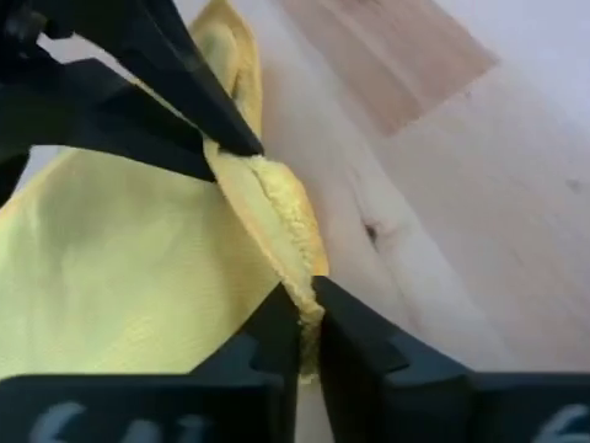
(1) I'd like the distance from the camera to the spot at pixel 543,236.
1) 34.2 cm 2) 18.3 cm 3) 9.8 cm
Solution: 3
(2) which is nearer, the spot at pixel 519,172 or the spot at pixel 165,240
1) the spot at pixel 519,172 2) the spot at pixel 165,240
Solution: 1
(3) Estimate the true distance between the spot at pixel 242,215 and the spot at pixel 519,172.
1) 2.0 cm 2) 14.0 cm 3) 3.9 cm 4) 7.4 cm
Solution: 4
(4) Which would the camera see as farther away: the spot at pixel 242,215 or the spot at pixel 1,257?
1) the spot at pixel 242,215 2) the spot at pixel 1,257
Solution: 2
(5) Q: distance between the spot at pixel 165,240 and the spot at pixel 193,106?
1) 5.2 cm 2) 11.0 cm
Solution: 1
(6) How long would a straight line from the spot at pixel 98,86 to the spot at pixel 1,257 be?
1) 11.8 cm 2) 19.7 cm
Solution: 1
